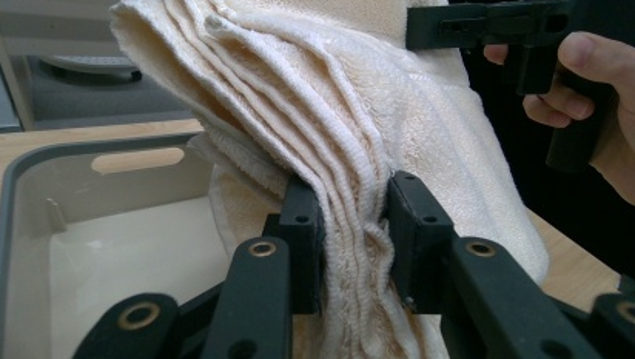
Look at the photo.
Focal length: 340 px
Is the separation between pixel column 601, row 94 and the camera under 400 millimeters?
yep

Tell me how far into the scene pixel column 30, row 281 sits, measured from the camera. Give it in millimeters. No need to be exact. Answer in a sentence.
Measured from the camera, pixel column 30, row 281 is 236 millimeters away.

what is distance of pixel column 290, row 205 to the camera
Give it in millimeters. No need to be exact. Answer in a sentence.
Measured from the camera, pixel column 290, row 205 is 82 millimeters away.

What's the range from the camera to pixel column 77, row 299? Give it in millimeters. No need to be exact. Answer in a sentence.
Seen from the camera, pixel column 77, row 299 lies at a depth of 277 millimeters.

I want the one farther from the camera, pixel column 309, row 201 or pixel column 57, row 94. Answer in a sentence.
In terms of distance to the camera, between pixel column 309, row 201 and pixel column 57, row 94 the larger belongs to pixel column 57, row 94.

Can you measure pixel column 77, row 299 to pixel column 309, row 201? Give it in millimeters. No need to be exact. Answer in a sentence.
Pixel column 309, row 201 lies at a distance from pixel column 77, row 299 of about 292 millimeters.

